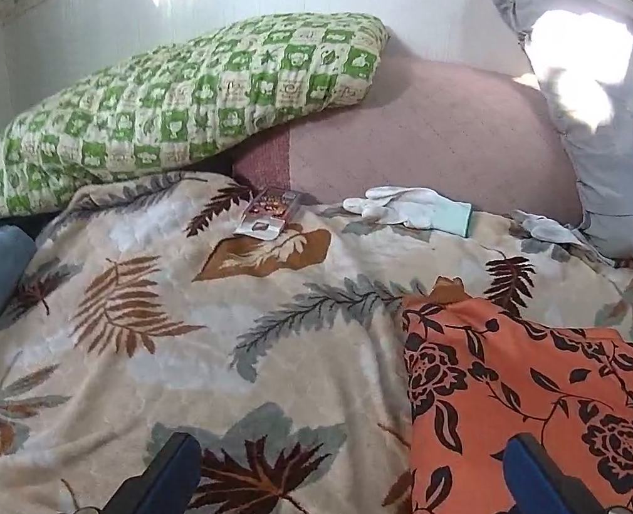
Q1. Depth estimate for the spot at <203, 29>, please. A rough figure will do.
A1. about 75 cm

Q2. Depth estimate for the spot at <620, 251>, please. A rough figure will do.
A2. about 41 cm

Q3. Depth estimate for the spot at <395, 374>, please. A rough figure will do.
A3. about 31 cm

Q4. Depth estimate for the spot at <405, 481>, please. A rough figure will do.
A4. about 23 cm

